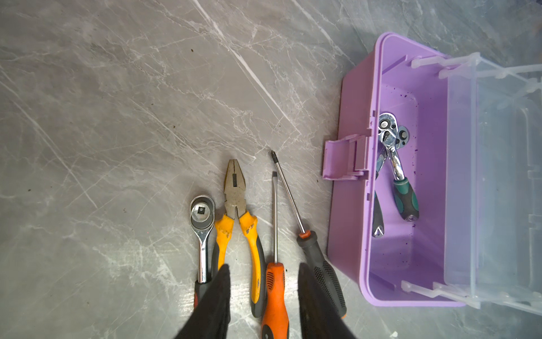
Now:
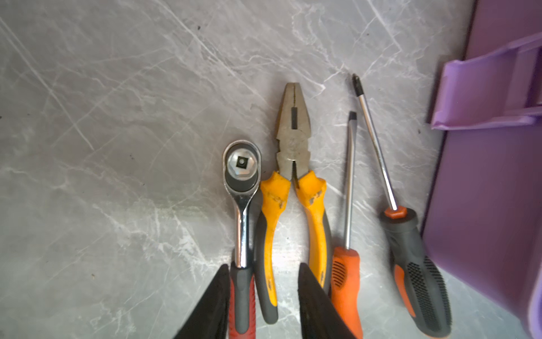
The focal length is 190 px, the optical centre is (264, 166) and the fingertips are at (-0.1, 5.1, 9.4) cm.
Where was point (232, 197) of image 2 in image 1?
[196, 233]
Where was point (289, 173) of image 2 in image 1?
[233, 214]
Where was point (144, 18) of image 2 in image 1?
[139, 122]
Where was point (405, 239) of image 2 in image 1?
[310, 251]
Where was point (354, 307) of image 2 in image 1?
[282, 302]
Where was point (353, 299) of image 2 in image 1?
[280, 297]
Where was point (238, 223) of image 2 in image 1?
[201, 251]
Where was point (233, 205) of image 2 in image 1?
[197, 239]
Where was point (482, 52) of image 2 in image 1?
[342, 136]
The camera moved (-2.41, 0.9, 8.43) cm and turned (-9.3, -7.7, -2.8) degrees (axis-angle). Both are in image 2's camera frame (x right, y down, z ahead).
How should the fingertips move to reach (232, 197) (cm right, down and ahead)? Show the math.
Match in image 1: (196, 233)
Lens distortion: small
Without the rotation = (196, 233) rotated by (9.3, 7.7, 2.8) degrees = (224, 196)
Shift in x = 224 - 232 = -8 px, too small to triangulate
Depth: about 13.0 cm
Right of the camera = (x - centre x) * depth / focal length = (232 - 264) * 13.0 / 190 = -2.2 cm
Down from the camera = (y - centre y) * depth / focal length = (197 - 166) * 13.0 / 190 = 2.1 cm
Offset = (right, down, depth) - fingertips = (-2.2, 2.1, 13.0) - (-0.1, 5.1, 9.4) = (-2.1, -3.0, 3.6) cm
Would the fingertips close on that exact spot? no
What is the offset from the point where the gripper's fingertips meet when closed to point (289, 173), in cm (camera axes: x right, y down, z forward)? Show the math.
Match in image 1: (233, 214)
Lens distortion: small
Without the rotation = (233, 214) rotated by (9.3, 7.7, 2.8) degrees = (258, 181)
Shift in x = 258 - 289 = -31 px
Pixels from centre = 258 - 264 = -6 px
Depth = (focal length * move right - pixels from centre * move ahead) / shift = (190 * (-2.41) - (-6) * 8.43) / (-31) = (-457.9 - (-50.58)) / (-31) = -407.32 / (-31) = 13.1 cm
Right of the camera = (x - centre x) * depth / focal length = (289 - 264) * 13.1 / 190 = 1.7 cm
Down from the camera = (y - centre y) * depth / focal length = (173 - 166) * 13.1 / 190 = 0.5 cm
Offset = (right, down, depth) - fingertips = (1.7, 0.5, 13.1) - (-0.1, 5.1, 9.4) = (1.8, -4.6, 3.7) cm
Would the fingertips close on that exact spot? no
